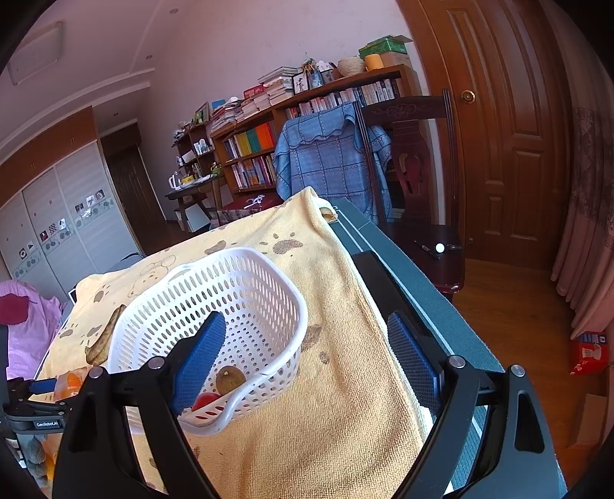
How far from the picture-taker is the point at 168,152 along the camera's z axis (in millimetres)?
3137

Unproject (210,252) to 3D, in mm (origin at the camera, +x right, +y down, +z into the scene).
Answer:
(-172, 1, 411)

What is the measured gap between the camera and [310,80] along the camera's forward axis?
1.060m

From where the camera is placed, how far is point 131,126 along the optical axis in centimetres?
357.5

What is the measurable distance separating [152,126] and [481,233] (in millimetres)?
4768

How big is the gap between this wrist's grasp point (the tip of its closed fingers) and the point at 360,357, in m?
0.072

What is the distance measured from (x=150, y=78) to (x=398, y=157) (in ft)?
13.565

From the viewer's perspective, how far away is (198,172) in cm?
237.8

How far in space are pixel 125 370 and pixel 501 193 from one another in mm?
1450

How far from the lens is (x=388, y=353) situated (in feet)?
0.517

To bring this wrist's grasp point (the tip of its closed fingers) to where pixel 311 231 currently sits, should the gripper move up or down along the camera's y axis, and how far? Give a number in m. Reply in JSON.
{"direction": "up", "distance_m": 0.069}

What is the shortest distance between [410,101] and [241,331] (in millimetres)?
924

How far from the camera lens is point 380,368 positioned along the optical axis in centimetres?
15.2

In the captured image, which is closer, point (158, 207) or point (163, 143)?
point (163, 143)

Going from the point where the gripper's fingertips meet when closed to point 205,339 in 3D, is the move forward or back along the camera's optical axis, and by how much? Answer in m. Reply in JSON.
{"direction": "back", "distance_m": 0.039}

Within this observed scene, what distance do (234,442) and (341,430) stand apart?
0.267 ft

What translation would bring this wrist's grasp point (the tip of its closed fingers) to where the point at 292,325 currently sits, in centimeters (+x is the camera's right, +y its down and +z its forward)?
(-1.0, 1.9, 4.3)

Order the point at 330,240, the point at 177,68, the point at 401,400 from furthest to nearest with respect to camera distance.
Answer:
1. the point at 177,68
2. the point at 330,240
3. the point at 401,400

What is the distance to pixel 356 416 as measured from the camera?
130mm

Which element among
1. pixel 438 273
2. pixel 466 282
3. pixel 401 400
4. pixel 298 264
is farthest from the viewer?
pixel 466 282

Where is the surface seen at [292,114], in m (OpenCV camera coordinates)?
(-0.069, -0.837, 1.272)

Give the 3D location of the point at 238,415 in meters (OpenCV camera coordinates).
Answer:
(-0.049, 0.122, 0.141)

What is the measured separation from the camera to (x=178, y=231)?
11.702ft

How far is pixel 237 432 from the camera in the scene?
0.449ft

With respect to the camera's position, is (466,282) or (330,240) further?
(466,282)

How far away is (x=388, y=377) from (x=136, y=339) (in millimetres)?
229

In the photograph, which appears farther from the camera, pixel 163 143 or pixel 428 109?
pixel 163 143
